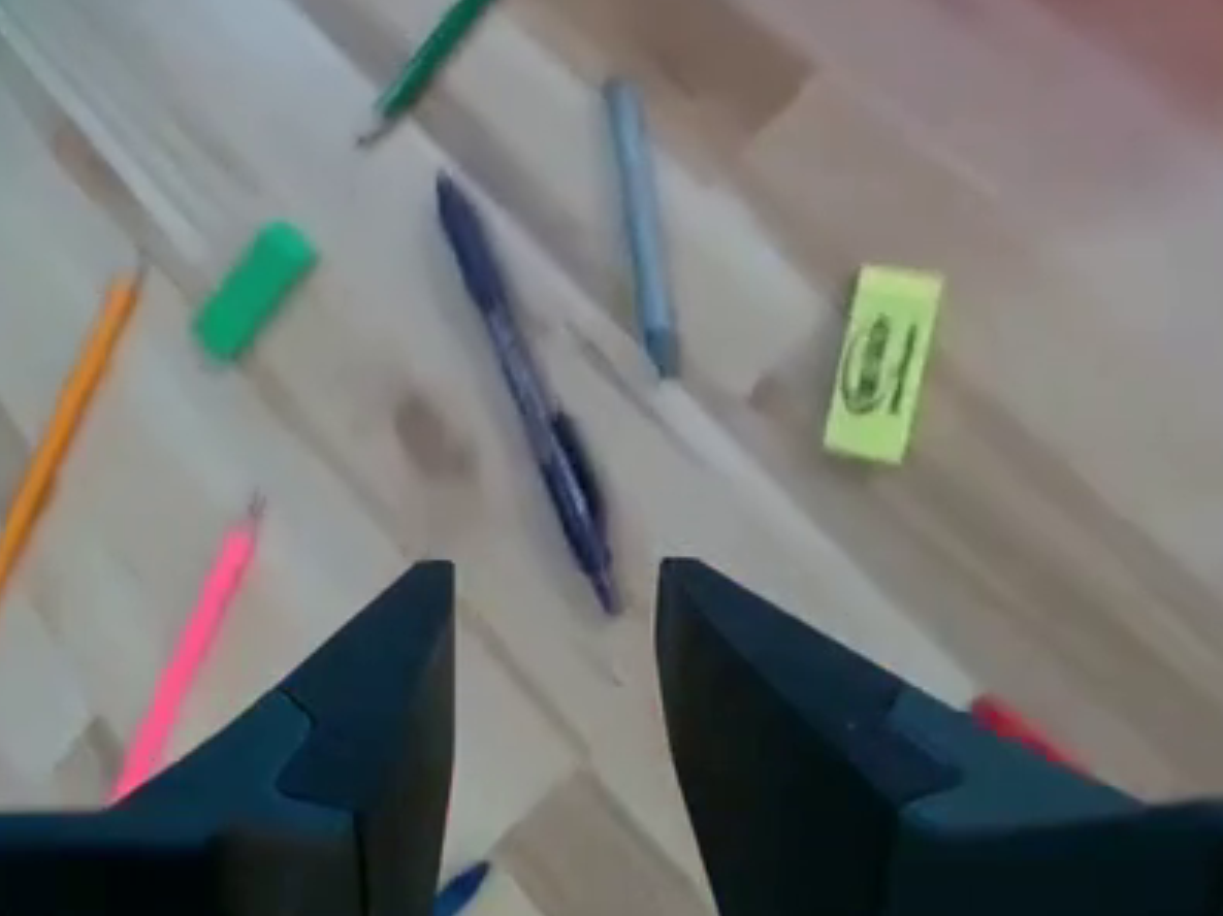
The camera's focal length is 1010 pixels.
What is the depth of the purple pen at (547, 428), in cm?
30.4
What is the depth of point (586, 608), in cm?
28.7
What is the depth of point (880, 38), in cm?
27.0
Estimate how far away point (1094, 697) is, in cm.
23.7
